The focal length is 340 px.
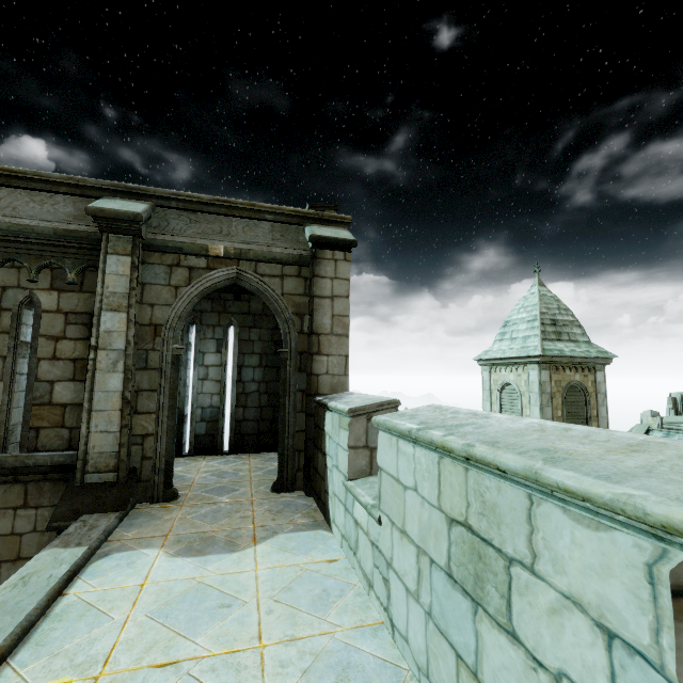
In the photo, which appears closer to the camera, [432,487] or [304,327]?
[432,487]

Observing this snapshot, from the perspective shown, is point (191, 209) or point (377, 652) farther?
point (191, 209)

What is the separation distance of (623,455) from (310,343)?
5071 millimetres

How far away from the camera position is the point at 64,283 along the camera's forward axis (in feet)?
18.5

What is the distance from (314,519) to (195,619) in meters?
2.22

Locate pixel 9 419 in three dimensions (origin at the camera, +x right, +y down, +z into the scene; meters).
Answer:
(-5.14, 1.21, 5.28)

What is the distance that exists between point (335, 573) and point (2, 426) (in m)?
5.50

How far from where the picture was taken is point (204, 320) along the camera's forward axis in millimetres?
9031

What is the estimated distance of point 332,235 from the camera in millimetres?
6227

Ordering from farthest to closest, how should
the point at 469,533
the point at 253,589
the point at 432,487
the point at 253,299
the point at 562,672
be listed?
the point at 253,299 → the point at 253,589 → the point at 432,487 → the point at 469,533 → the point at 562,672

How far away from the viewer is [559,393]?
64.7 feet

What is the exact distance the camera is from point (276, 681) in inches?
89.9

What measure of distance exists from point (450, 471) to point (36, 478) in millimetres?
6360

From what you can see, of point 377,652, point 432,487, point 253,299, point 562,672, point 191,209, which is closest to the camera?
point 562,672

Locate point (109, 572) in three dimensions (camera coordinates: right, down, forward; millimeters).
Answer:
(-2391, 2380, 3518)

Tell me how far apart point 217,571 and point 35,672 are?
1470mm

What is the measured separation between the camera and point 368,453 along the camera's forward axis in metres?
4.02

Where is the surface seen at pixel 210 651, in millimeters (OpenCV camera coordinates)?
(-967, 2293, 2525)

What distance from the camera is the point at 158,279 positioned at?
581cm

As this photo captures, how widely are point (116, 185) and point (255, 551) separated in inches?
239

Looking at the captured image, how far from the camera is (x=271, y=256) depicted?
6309 millimetres

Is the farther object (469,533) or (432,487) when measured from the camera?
(432,487)

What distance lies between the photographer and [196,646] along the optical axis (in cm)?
257
